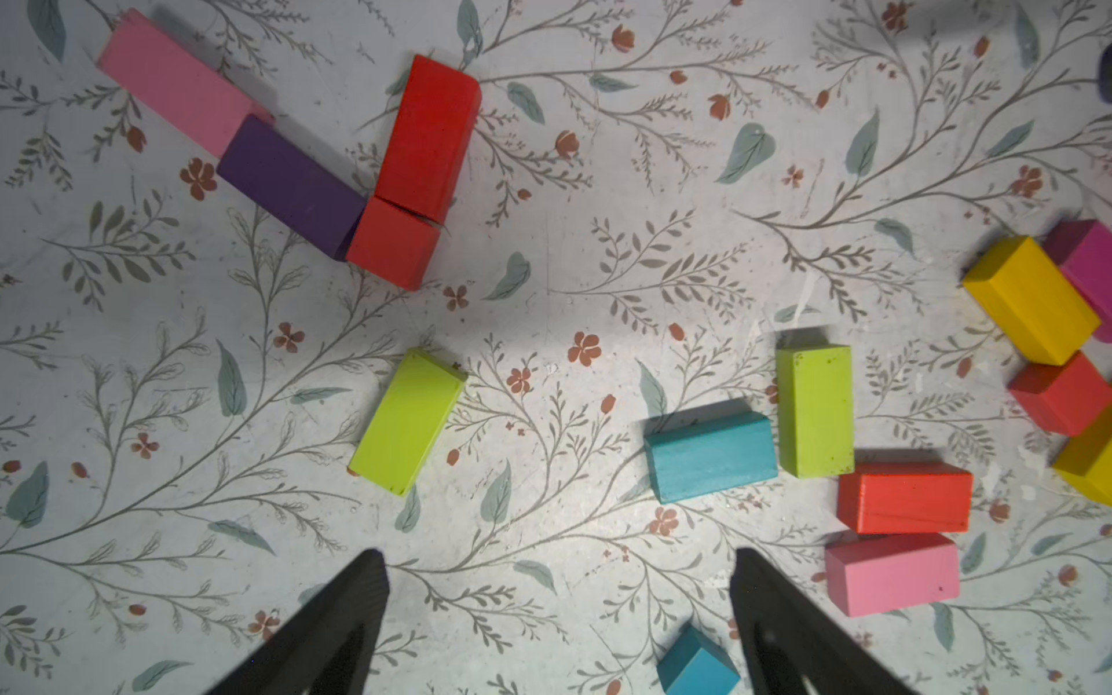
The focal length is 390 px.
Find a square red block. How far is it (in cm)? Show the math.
Location: (395, 240)
Edge pixels: (379, 276), (409, 213)
Apparent span = √((409 − 379)² + (276 − 213)²) = 70 px
Actual span ≈ 3.0 cm
Distance = focal length × actual span / apparent span = 390 × 3.0 / 70 = 16.7 cm
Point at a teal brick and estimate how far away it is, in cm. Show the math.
Location: (720, 454)
Edge pixels: (650, 471), (773, 441)
Apparent span = √((773 − 650)² + (471 − 441)²) = 127 px
Actual span ≈ 6.1 cm
Distance = focal length × actual span / apparent span = 390 × 6.1 / 127 = 18.7 cm
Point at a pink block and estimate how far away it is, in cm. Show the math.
Location: (183, 90)
Edge pixels: (161, 116), (203, 62)
Apparent span = √((203 − 161)² + (116 − 62)²) = 68 px
Actual span ≈ 2.8 cm
Distance = focal length × actual span / apparent span = 390 × 2.8 / 68 = 16.1 cm
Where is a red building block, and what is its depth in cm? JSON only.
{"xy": [442, 97], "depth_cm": 17.0}
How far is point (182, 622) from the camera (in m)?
0.20
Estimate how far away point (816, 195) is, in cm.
19.6
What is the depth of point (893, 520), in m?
0.20
